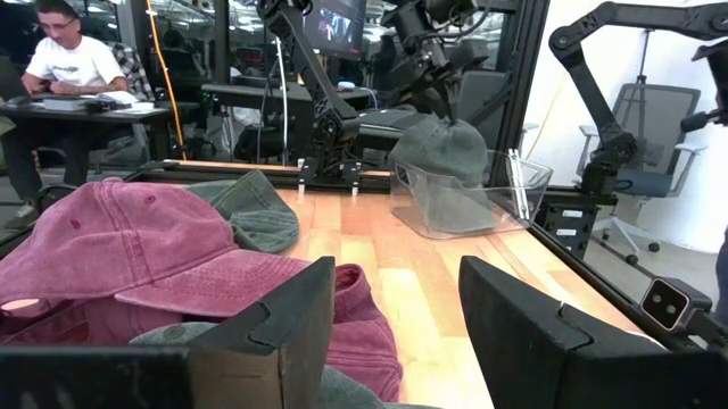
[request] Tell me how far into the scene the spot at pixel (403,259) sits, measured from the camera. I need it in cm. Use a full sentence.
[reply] From the viewpoint of this photo, the spot at pixel (403,259) is 50.7 cm away.
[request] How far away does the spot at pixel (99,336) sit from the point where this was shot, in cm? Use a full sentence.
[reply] The z-distance from the camera to the spot at pixel (99,336) is 28.1 cm.
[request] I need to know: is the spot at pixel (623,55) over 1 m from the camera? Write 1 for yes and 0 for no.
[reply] 1
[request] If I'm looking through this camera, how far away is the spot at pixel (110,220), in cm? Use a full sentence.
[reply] From where the picture was taken, the spot at pixel (110,220) is about 30.3 cm away.
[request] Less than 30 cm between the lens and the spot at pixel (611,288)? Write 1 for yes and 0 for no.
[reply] 0
